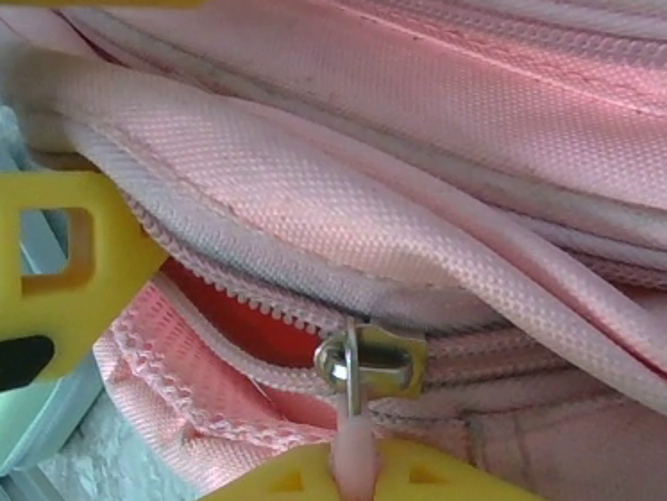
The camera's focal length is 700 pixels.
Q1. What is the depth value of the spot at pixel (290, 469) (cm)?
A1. Approx. 8.5 centimeters.

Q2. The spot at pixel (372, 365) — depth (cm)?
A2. Approx. 8.4 centimeters.

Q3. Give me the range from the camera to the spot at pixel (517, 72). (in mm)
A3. Approx. 106 millimeters.

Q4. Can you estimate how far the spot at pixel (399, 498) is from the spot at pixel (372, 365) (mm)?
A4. Approx. 15 millimeters.

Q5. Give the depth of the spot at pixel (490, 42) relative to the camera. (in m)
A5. Approx. 0.106 meters.

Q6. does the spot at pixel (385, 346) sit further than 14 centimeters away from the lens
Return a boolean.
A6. False

